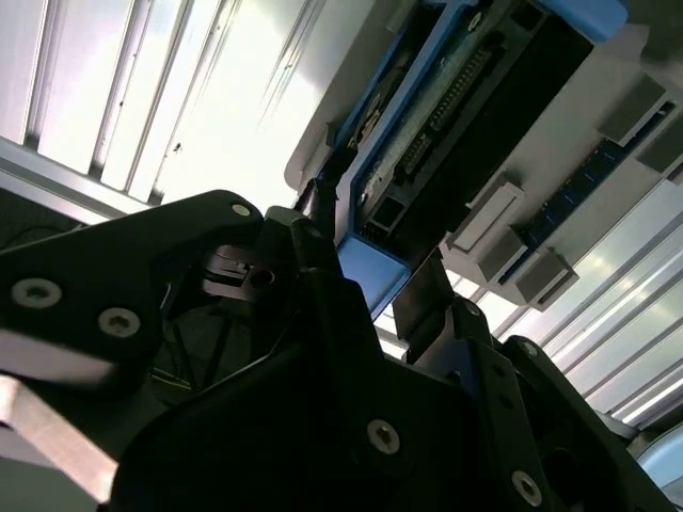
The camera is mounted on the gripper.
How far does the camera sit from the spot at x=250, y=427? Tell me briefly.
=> Roughly 65 millimetres.
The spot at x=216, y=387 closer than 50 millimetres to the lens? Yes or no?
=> no
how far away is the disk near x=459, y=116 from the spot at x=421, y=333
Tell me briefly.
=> Around 62 millimetres.
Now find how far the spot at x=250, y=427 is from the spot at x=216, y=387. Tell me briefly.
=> Roughly 9 millimetres.
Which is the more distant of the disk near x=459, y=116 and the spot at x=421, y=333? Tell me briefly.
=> I'd go with the spot at x=421, y=333.
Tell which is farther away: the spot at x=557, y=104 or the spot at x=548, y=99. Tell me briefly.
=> It's the spot at x=557, y=104.
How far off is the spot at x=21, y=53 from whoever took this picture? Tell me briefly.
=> 234 millimetres or so.
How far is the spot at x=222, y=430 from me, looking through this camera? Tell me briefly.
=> Roughly 62 millimetres from the viewpoint.
